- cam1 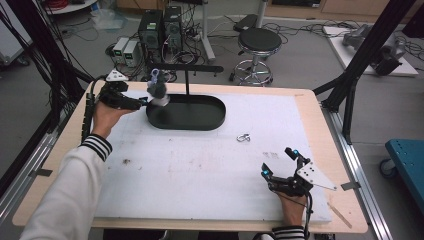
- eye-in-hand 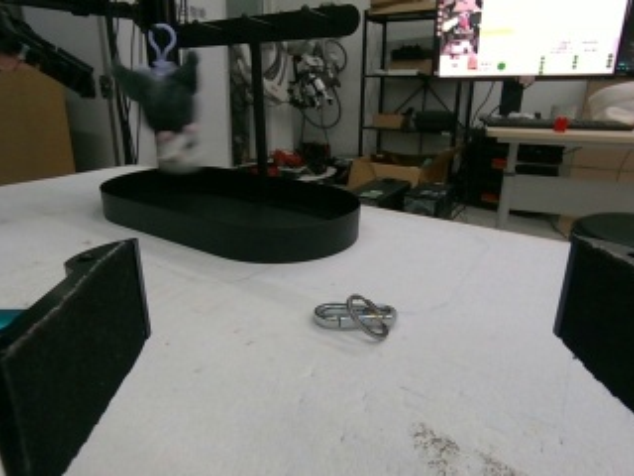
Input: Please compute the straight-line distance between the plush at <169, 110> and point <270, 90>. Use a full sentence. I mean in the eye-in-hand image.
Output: In the real scene, the plush at <169, 110> and point <270, 90> are separated by 2.7 m, point to point.
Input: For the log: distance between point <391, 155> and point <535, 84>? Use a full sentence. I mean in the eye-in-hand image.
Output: The direct distance between point <391, 155> and point <535, 84> works out to 1.0 m.
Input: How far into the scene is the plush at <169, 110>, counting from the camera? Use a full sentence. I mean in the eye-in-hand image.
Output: The distance from the camera to the plush at <169, 110> is 0.5 m.
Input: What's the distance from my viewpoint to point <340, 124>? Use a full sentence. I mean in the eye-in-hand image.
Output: From where the picture was taken, point <340, 124> is about 3.6 m away.
